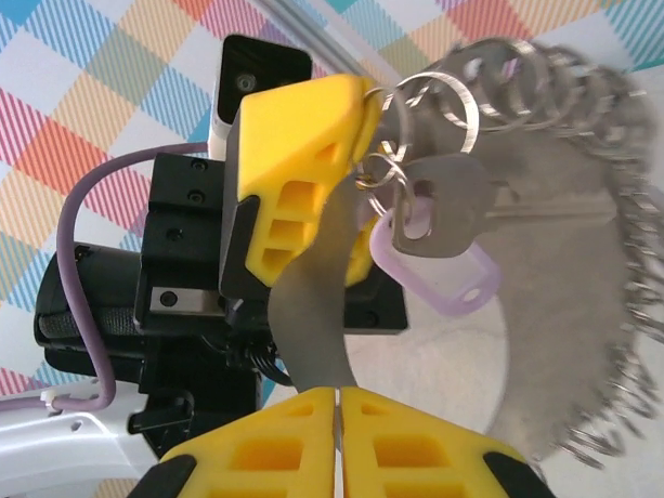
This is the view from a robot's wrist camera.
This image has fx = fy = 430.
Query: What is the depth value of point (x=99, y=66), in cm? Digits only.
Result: 63.8
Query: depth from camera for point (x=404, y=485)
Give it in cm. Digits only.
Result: 5.8
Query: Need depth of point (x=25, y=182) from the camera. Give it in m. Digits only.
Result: 0.610
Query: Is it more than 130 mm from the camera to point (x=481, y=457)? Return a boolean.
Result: False
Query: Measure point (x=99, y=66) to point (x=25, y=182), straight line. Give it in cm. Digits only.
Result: 20.4
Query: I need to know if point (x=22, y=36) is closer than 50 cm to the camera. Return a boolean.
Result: False
